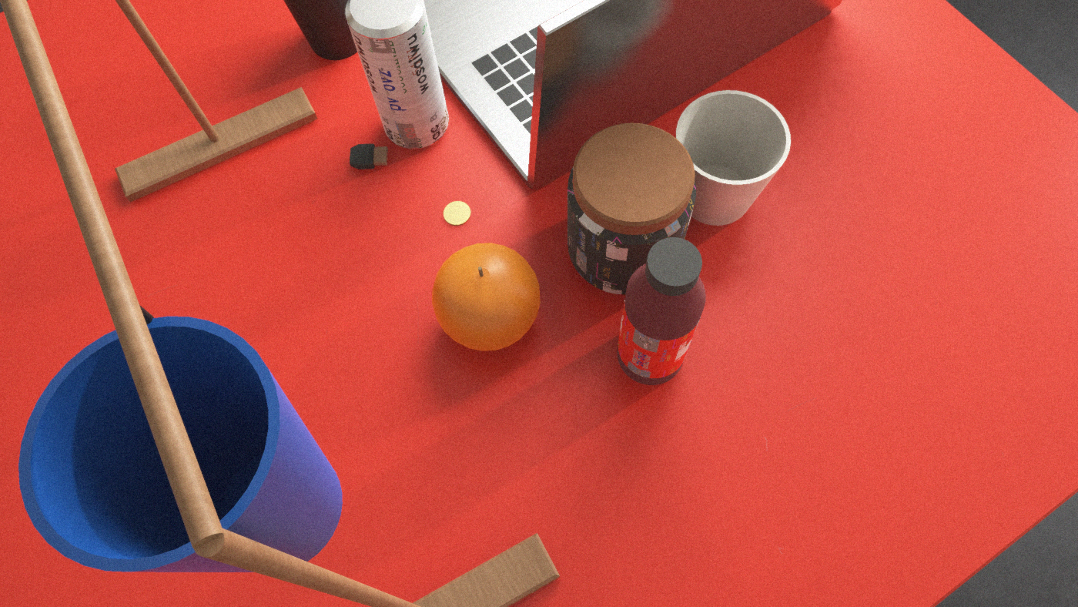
If I'm looking through this camera, how far away is the can near (x=400, y=68), in centimeters? A rough figure will do.
Close to 57 cm.

Work out how far the can near (x=400, y=68) is from the point at (x=15, y=472). I need it in centimeters. A rough figure will do.
It's about 38 cm.

What's nearer the camera in this picture, the cup near (x=120, y=473) or the point at (x=15, y=472)?
the cup near (x=120, y=473)

What's the camera depth reading for the plug near (x=368, y=156), in centimeters? A rough figure will do.
64 cm.

Could you estimate how far the point at (x=173, y=98) is from the camera, in centimeters? A rough figure will do.
That's 69 cm.

